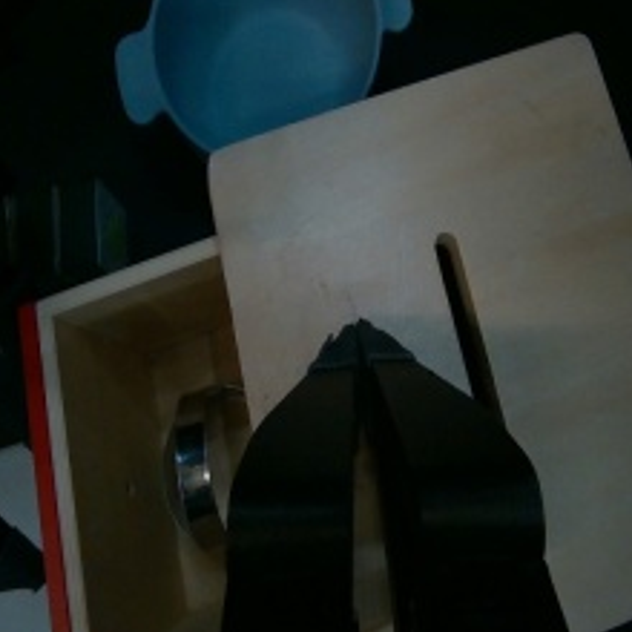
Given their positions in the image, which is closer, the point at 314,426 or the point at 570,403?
the point at 314,426

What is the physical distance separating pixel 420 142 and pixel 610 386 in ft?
0.255

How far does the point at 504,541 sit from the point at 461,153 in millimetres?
94

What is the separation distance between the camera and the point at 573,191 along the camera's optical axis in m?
0.134

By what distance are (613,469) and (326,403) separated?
8.9cm

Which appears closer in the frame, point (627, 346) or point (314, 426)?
point (314, 426)

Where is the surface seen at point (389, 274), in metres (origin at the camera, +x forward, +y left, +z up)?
(0.133, -0.022, 0.009)

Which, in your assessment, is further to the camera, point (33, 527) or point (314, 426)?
point (33, 527)

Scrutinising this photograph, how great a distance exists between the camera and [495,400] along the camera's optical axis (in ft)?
0.424

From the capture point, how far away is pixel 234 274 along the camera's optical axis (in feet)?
0.442

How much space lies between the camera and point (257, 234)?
13.6cm

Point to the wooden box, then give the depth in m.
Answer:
(512, 199), 0.135 m

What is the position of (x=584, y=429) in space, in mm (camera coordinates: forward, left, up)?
(126, -77, -25)

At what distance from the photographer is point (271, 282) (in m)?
0.134

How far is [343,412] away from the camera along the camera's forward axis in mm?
95

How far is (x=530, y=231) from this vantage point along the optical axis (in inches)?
5.25

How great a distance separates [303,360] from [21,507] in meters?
0.184

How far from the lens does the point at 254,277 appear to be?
0.134 meters
